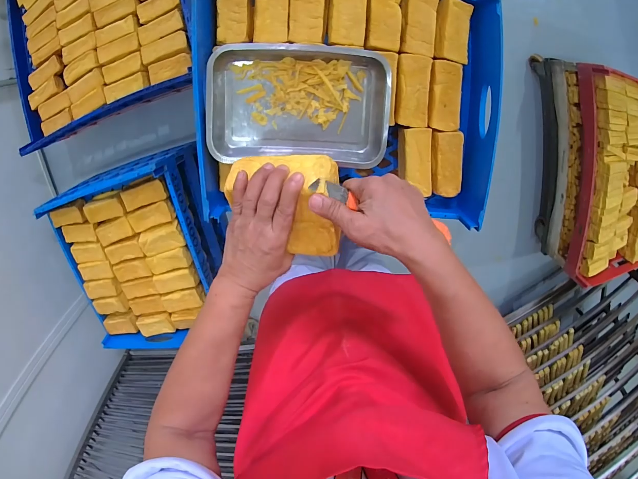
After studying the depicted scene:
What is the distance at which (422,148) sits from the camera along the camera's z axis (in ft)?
1.890

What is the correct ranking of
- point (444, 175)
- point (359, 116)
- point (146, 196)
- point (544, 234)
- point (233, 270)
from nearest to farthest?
point (233, 270)
point (359, 116)
point (444, 175)
point (146, 196)
point (544, 234)

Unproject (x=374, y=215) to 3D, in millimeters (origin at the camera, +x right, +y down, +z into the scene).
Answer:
(57, -25, 321)

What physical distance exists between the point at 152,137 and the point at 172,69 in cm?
34.6

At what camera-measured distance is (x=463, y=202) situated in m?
0.631

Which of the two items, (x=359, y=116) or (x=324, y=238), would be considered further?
(x=359, y=116)

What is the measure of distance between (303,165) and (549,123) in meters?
1.069

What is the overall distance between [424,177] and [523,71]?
2.469 feet

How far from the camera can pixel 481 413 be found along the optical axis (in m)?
0.269

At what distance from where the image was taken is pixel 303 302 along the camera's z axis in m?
0.587

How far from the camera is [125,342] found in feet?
2.906

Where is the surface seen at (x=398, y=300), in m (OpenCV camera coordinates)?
(0.151, 0.113, 0.576)

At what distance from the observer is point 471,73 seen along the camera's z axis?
54.4 centimetres

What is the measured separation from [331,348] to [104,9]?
99.3 centimetres

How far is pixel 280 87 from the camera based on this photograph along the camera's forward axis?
0.503 metres

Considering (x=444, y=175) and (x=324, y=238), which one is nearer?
(x=324, y=238)

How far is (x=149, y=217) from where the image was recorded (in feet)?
2.401

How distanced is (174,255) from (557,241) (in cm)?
132.6

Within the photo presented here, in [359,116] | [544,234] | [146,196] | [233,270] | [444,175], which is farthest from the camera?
[544,234]

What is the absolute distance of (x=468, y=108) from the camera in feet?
1.892

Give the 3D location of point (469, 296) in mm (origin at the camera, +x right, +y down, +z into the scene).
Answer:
(158, 56, 299)

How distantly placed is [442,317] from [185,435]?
0.307m
